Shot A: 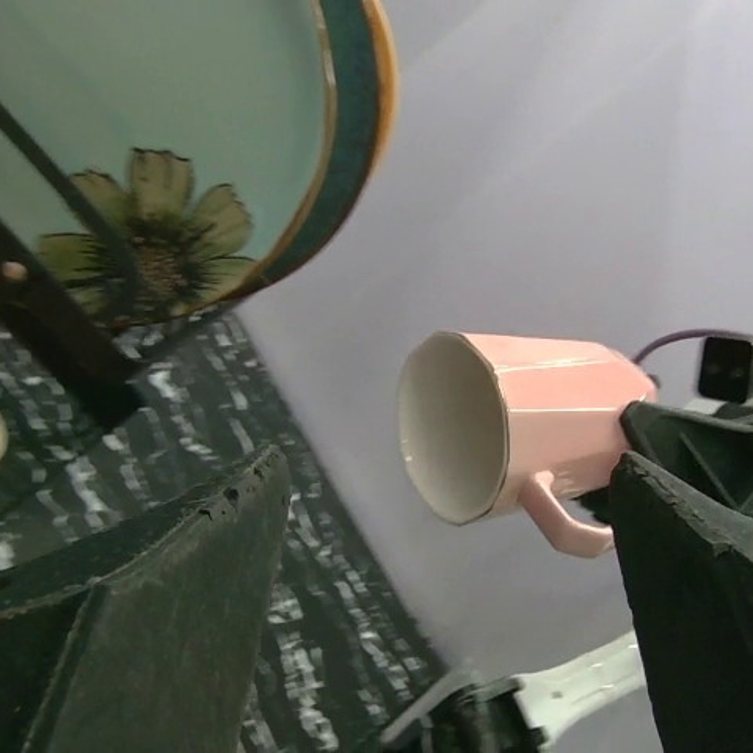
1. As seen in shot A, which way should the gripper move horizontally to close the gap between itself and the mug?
Right.
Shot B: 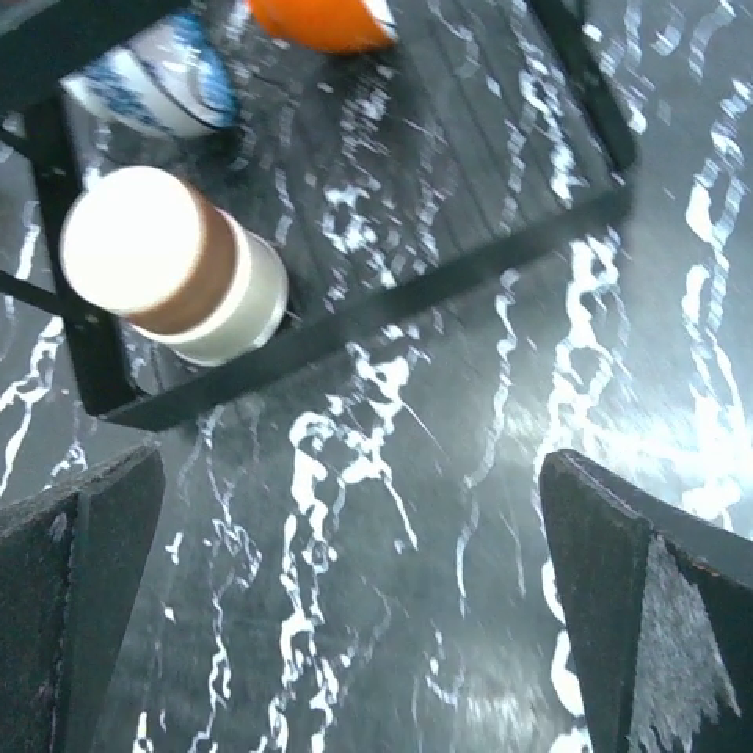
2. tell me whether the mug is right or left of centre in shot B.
Left.
